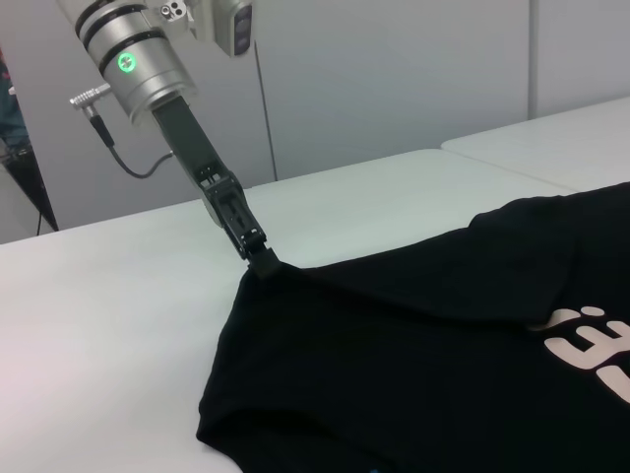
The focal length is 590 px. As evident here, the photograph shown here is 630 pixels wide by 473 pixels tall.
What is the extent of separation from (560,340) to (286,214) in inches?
13.68

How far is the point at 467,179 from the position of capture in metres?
0.673

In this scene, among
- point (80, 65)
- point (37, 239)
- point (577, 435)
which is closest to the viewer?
point (577, 435)

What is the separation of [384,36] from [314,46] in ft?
0.333

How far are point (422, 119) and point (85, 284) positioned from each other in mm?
567

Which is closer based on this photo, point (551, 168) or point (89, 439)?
point (89, 439)

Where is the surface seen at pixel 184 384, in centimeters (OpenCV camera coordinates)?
(-8.6, 9.2, 37.6)

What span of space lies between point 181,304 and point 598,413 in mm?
308

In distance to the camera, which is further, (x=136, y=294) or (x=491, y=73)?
(x=491, y=73)

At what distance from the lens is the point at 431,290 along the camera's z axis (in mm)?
435

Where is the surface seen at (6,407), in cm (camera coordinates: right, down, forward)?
(-19.8, 10.6, 37.8)

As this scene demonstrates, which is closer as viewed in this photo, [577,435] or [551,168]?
[577,435]

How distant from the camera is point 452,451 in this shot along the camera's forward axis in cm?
28.6

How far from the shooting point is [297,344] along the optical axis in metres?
0.387

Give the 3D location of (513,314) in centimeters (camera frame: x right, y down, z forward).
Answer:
(12.6, 5.0, 39.2)

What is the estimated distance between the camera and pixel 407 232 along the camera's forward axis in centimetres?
55.5

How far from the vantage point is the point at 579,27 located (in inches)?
35.50

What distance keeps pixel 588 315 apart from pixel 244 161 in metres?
0.605

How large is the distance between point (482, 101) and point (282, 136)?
1.026 feet

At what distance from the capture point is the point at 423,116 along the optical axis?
2.985 feet

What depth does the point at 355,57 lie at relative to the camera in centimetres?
85.8

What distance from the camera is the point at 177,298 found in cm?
48.9

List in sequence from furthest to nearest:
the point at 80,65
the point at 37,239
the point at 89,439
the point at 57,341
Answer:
1. the point at 80,65
2. the point at 37,239
3. the point at 57,341
4. the point at 89,439
